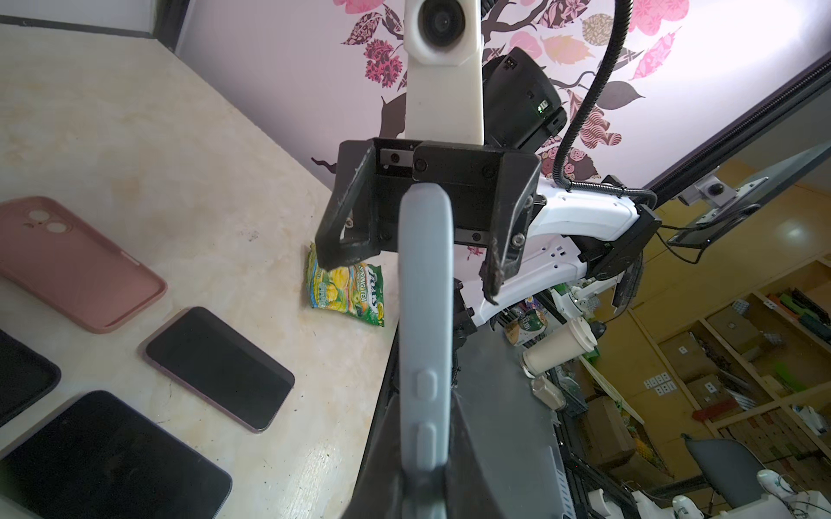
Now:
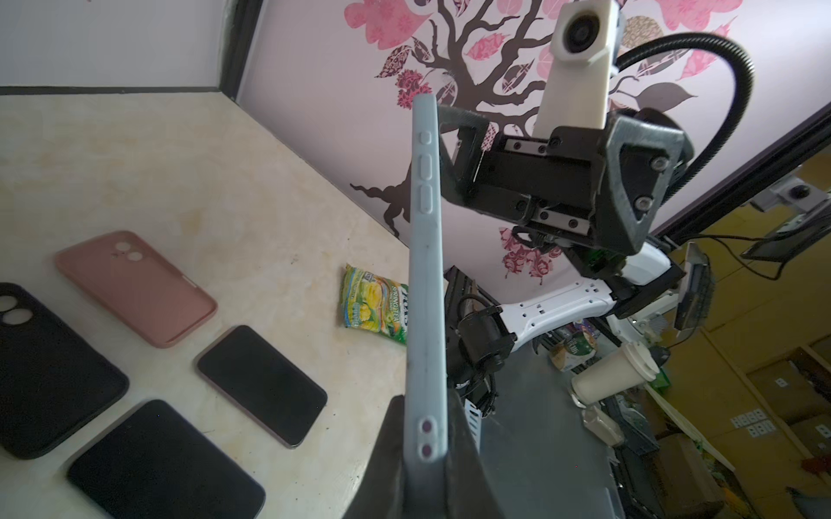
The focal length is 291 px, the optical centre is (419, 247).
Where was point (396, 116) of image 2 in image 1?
[362, 89]
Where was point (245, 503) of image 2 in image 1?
[210, 494]
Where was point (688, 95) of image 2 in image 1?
[638, 95]
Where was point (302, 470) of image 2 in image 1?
[270, 453]
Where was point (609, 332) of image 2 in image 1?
[555, 310]
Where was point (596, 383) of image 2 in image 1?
[544, 355]
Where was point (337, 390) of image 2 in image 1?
[304, 372]
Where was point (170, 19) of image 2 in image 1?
out of view
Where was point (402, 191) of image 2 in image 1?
hidden
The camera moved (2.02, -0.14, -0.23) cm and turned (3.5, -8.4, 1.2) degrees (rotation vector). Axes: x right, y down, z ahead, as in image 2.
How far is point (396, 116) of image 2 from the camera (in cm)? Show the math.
In image 1: (362, 89)
Lens distortion: small, but non-square pixels can throw off triangulation
Depth ≈ 68.6 cm
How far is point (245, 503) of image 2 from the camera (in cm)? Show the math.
In image 1: (210, 494)
Lens distortion: small, but non-square pixels can throw off triangulation
Depth ≈ 27.6 cm
